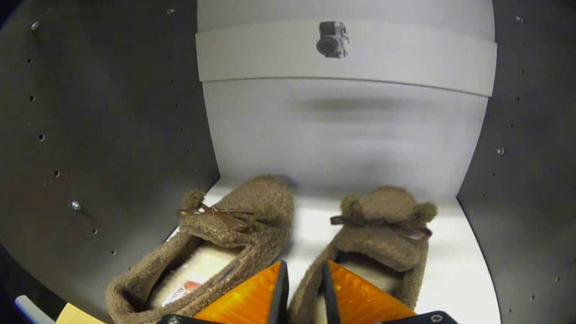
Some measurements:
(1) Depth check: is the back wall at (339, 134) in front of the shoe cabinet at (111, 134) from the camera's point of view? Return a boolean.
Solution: False
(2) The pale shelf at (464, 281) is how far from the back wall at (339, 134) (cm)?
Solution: 22.8
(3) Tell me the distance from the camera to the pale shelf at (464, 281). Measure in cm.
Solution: 15.2
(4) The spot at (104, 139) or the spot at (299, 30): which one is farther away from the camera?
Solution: spot at (299, 30)
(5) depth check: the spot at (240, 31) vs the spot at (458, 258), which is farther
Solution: spot at (240, 31)
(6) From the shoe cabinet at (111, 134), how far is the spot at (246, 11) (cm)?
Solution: 20.1
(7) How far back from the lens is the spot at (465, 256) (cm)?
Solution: 17.8
